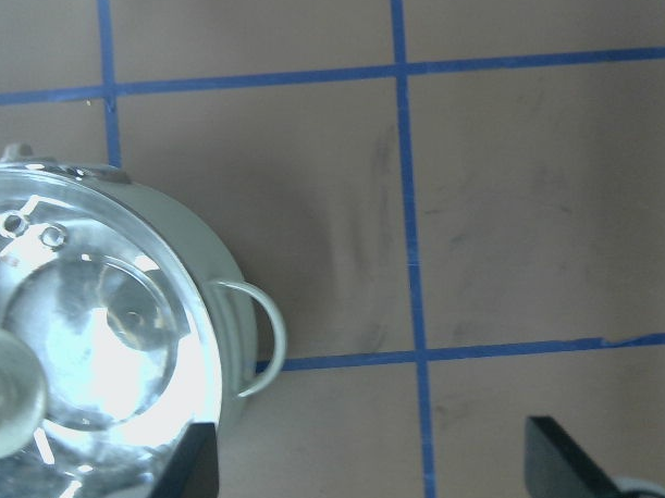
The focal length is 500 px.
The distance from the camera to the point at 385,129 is 0.419 meters.
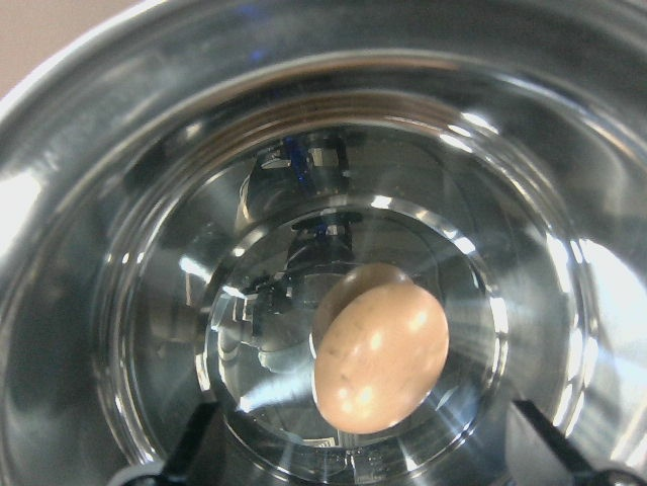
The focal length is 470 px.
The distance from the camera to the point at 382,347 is 0.159 meters.
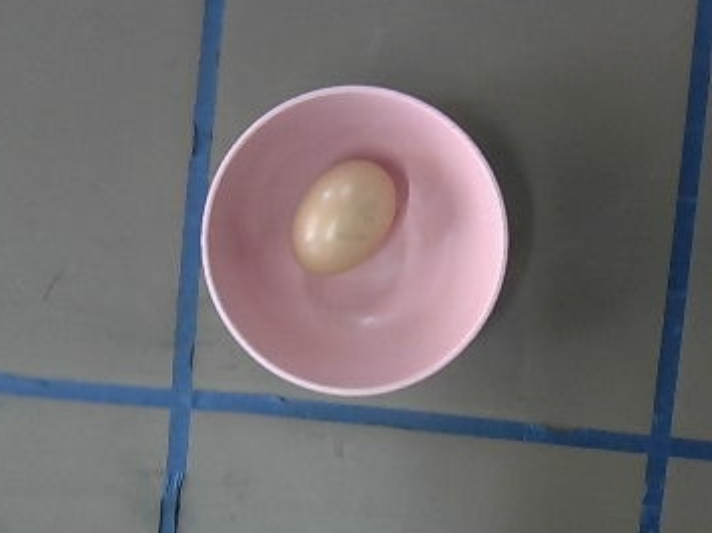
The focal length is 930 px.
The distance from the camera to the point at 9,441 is 0.486 meters.
